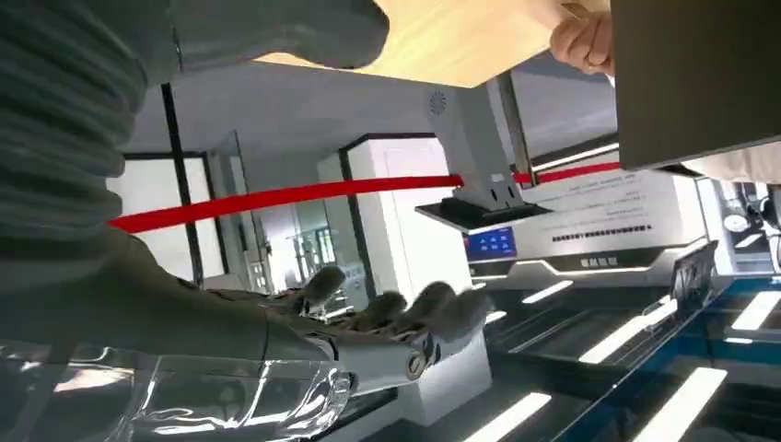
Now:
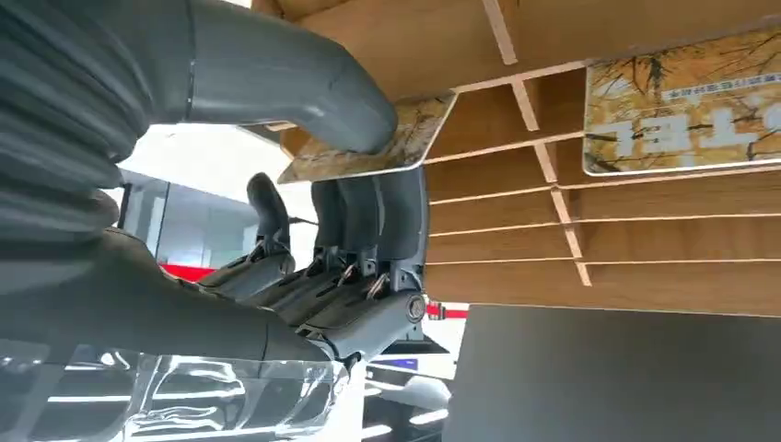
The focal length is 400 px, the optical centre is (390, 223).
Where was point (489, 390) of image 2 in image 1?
[668, 93]
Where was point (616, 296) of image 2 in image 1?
out of view
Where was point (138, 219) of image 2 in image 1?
[224, 182]
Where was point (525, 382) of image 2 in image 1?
[718, 60]
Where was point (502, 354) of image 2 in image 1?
[674, 50]
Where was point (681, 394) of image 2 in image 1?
out of view
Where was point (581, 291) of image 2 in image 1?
out of view
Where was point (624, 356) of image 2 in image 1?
out of view
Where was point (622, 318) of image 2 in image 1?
out of view
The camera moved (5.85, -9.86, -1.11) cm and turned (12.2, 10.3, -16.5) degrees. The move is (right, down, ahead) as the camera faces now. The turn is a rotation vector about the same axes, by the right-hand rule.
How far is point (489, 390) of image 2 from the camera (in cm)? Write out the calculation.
In image 1: (668, 93)
Lens distortion: small
Corrected for the turn = (668, 93) rotated by (-12.2, -10.3, 16.5) degrees = (578, 253)
Disparity in y = 253 − 390 = -137 px
Pixels from centre = 253 − 223 = 30 px
Depth = (focal length × move down − pixels from centre × move ahead) ÷ disparity = (400 × (-9.86) − 30 × (-1.11)) ÷ (-137) = (-3944 − (-33.3)) ÷ (-137) = -3910.7 ÷ (-137) = 28.5 cm
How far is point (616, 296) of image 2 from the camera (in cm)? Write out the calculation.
In image 1: out of view, so can't triangulate
Depth by eye ≈ 19.8 cm
